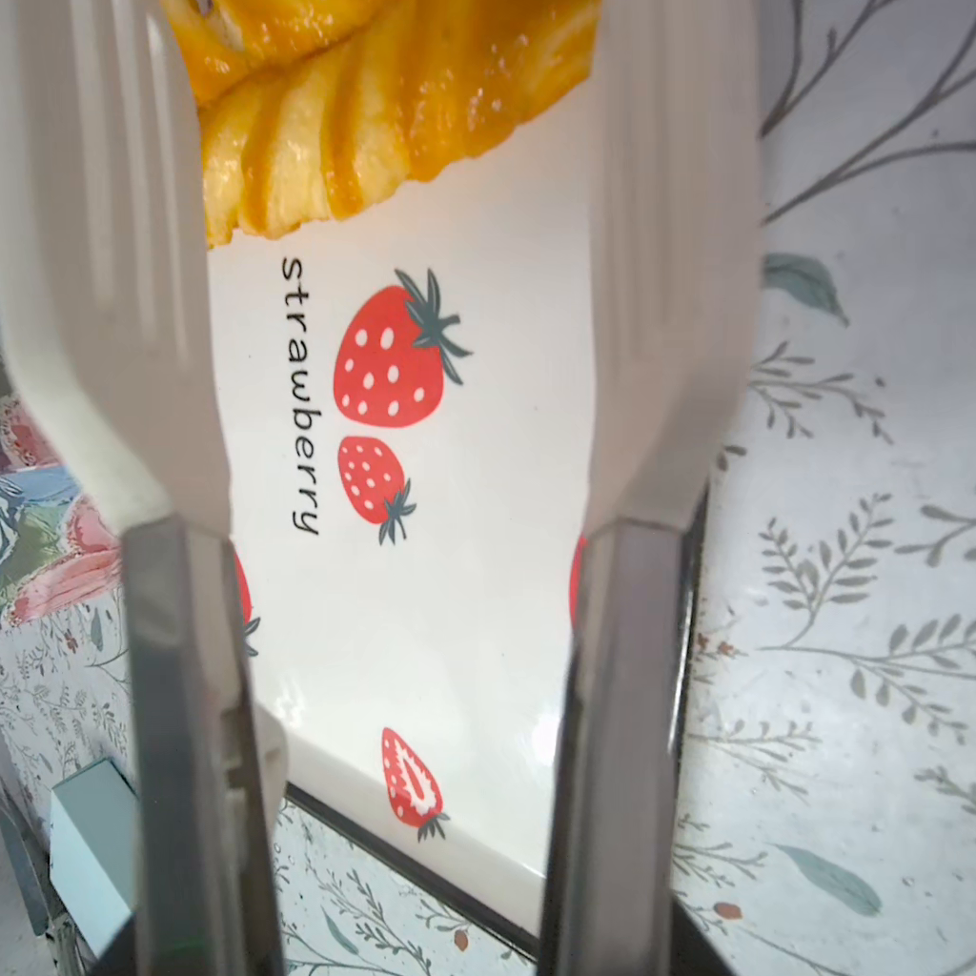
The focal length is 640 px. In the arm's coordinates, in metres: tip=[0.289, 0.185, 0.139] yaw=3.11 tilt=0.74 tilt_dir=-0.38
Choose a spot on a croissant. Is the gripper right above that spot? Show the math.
Croissant: pixel (352, 121)
Going straight down, the gripper lands at: (680, 588)
Offset right in the picture: about -0.087 m
Offset up in the picture: about 0.122 m
Picture right, in the arm's axes = (cos(yaw), sin(yaw)) = (cos(3.11), sin(3.11)) = (-1.000, 0.032)
Picture up, in the arm's axes = (-sin(yaw), cos(yaw)) = (-0.032, -1.000)
Move = offset right * picture right + offset up * picture up = -0.087 * (-1.000, 0.032) + 0.122 * (-0.032, -1.000) = (0.083, -0.125) m
Goal = tip + move = (0.289, 0.185) + (0.083, -0.125) = (0.372, 0.060) m
Length of the move = sqrt(0.083^2 + (-0.125)^2) = 0.150 m
Lined up (within 0.02 m)? 0.150 >= 0.02, so no
